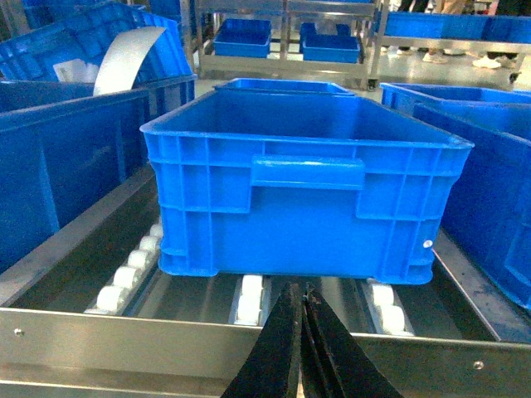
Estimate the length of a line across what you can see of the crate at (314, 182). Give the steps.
True span ≈ 29.2 cm
Opposite edges: (156, 176), (451, 188)
Span in the image = √((451 - 156)² + (188 - 176)²) = 295 px
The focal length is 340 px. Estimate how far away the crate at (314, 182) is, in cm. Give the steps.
Depth = focal length × true span / span in the image = 340 × 29.2 / 295 = 33.7 cm
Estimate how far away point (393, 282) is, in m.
0.37
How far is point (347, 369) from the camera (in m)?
0.07
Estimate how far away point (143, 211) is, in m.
0.55
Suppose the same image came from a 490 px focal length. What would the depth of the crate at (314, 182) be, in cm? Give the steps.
Depth = focal length × true span / span in the image = 490 × 29.2 / 295 = 48.5 cm
